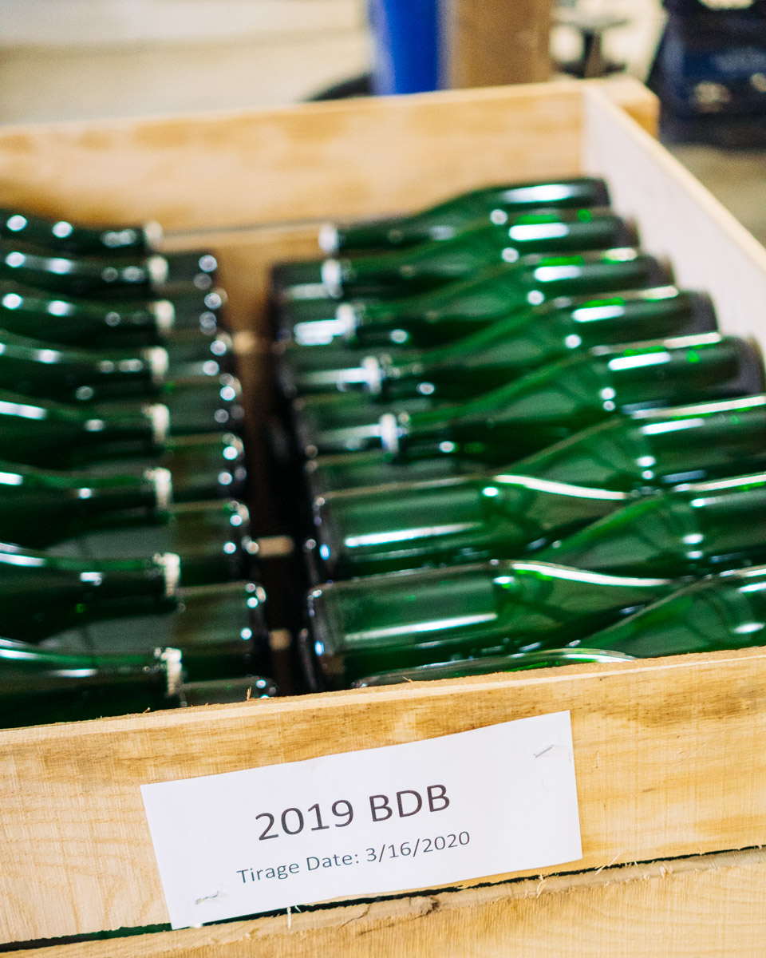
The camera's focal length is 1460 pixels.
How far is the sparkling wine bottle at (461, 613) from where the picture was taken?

The depth is 1009 millimeters.

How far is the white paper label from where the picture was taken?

The depth is 889 millimeters.

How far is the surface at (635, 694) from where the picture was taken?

The depth is 870 millimeters.

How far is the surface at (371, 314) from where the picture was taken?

The depth is 1372 millimeters.

